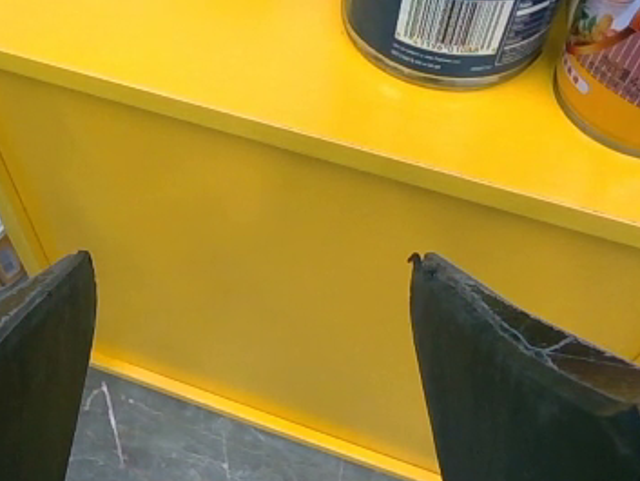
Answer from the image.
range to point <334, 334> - 398 mm.
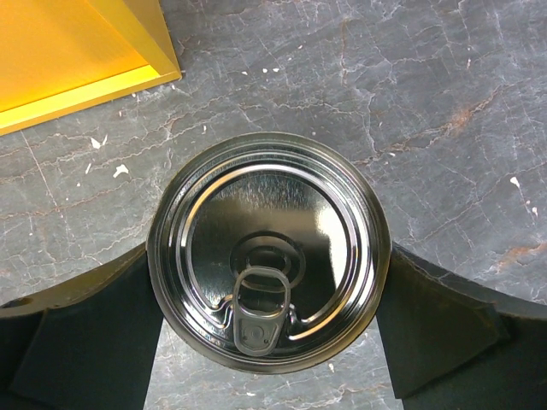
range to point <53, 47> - 166 mm.
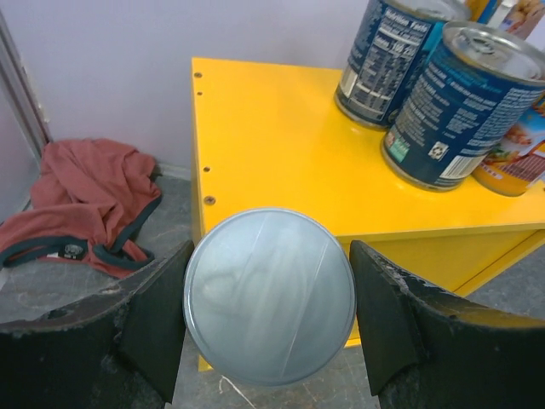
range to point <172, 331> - 114 mm.
